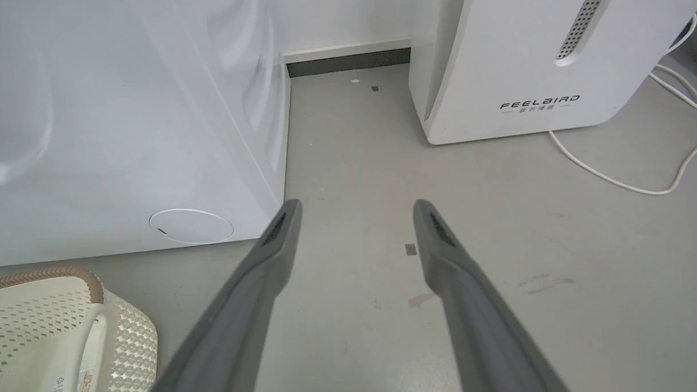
Input: I need to know which of the point at column 245, row 385 and the white appliance at pixel column 519, row 57 is farther from the camera.
Output: the white appliance at pixel column 519, row 57
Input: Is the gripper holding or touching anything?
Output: No, the gripper isn't holding or touching anything.
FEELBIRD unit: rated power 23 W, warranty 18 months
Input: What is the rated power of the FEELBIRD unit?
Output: 23 W
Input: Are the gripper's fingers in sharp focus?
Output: No, they're blurry.
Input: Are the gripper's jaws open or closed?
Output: The gripper's jaws are open.
